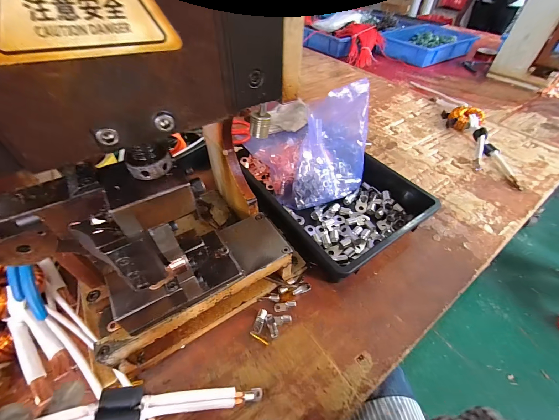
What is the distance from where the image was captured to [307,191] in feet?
1.557

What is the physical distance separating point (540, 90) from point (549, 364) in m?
0.991

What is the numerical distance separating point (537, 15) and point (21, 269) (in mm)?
1441

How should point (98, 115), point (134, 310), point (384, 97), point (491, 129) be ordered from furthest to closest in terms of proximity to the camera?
1. point (384, 97)
2. point (491, 129)
3. point (134, 310)
4. point (98, 115)

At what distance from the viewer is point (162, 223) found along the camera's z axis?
0.199 metres

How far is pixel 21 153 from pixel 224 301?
0.952 feet

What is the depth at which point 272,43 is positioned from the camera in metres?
0.167

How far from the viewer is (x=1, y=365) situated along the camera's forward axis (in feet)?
1.010

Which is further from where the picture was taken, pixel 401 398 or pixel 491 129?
pixel 491 129

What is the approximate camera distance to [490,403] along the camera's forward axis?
2.992ft

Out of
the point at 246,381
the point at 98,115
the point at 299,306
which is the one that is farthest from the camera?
the point at 299,306

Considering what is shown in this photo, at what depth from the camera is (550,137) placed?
27.33 inches

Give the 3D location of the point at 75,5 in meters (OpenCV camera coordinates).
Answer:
(-0.087, -0.087, 0.109)

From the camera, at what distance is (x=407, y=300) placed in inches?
15.38

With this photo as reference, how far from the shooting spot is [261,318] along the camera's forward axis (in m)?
0.362

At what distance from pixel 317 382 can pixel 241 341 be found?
0.108 meters

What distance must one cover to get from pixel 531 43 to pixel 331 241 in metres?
1.089

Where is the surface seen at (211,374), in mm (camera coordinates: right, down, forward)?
(-85, 206, 321)

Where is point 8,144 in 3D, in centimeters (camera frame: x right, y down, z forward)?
(-13.2, -3.2, 12.5)

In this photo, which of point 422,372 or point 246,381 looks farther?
point 422,372

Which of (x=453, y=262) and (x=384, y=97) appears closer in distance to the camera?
(x=453, y=262)

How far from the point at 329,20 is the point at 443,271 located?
1317 millimetres

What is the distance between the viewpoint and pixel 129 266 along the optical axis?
197mm
